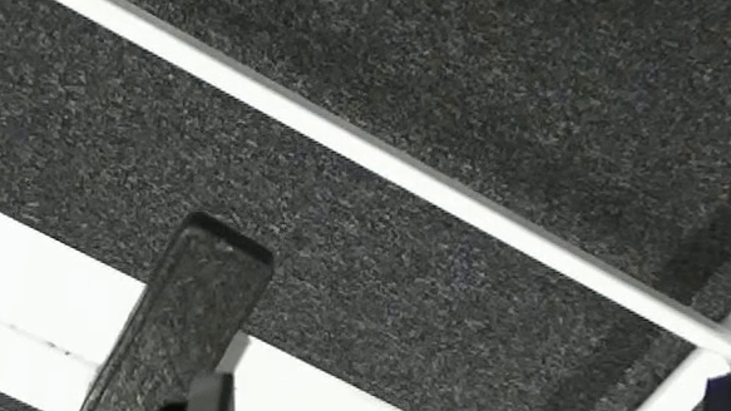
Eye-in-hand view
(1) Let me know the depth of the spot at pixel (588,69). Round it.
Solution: ~4ft.
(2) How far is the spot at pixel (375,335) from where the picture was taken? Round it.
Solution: ~4ft.
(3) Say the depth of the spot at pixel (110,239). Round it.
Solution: ~4ft.
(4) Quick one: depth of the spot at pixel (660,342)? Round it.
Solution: ~4ft.
